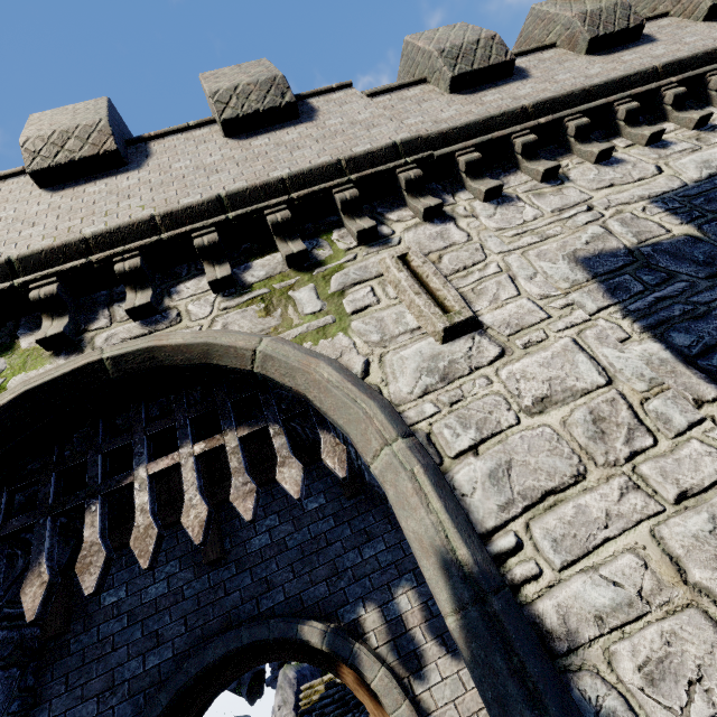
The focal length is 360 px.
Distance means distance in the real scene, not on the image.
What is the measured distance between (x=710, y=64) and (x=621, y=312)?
6.47 metres

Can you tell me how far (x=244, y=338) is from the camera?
375 centimetres

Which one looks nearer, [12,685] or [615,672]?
[615,672]

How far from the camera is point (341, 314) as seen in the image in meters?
4.16

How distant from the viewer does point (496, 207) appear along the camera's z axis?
5.15 m

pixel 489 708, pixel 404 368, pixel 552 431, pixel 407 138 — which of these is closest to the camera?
pixel 489 708

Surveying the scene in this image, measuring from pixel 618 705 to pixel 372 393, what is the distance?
252 centimetres

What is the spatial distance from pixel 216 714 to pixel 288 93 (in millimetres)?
26380

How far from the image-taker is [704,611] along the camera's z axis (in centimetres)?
231

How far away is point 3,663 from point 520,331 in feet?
22.8

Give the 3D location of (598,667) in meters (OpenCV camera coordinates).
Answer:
(1.48, 1.90, 2.21)

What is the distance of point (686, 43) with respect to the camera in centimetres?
684

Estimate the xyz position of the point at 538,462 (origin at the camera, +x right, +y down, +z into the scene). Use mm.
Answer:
(1487, 857, 2965)

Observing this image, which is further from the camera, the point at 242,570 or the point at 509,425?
the point at 242,570

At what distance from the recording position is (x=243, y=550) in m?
5.11

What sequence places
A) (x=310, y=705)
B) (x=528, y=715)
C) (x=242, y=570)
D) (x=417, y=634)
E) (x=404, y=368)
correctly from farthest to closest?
1. (x=310, y=705)
2. (x=242, y=570)
3. (x=417, y=634)
4. (x=404, y=368)
5. (x=528, y=715)

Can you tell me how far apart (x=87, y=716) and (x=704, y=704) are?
602 cm

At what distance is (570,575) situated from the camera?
2492 mm

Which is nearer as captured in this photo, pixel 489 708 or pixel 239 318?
pixel 489 708

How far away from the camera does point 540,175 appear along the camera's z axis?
534 centimetres

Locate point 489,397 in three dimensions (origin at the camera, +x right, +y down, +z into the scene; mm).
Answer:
(1222, 362, 3355)

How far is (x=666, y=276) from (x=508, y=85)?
4682 millimetres

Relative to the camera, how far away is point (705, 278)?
400 centimetres
